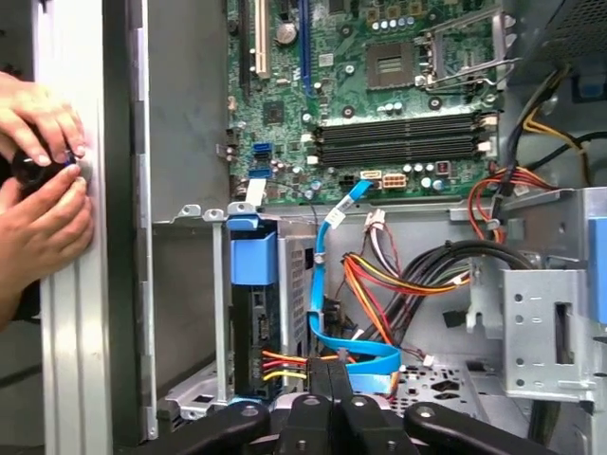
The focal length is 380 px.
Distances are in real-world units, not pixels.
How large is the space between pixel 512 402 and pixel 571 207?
0.516 ft

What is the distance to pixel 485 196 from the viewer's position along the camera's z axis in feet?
1.042

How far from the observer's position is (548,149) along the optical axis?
12.19 inches

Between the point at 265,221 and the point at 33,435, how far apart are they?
1.548 meters

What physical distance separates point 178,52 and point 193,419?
274 millimetres

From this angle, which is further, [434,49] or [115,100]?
[434,49]

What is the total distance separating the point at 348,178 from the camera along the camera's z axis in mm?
335

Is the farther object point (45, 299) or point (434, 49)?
point (45, 299)

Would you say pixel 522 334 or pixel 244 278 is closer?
pixel 522 334

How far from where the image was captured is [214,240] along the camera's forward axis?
227 millimetres

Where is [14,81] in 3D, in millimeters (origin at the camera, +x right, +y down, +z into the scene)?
(-316, -166, 405)

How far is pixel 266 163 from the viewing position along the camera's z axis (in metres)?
0.364

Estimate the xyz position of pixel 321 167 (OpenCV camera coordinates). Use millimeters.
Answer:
(17, -61, 350)

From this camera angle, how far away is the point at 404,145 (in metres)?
0.325

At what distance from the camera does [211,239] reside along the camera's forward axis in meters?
0.345

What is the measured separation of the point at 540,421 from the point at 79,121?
1.676ft

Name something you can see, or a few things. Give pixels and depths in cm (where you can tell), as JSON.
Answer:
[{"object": "disk", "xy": [253, 327], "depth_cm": 22.2}, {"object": "flat blue cable", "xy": [318, 286]}]

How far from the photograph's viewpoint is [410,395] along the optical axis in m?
0.280
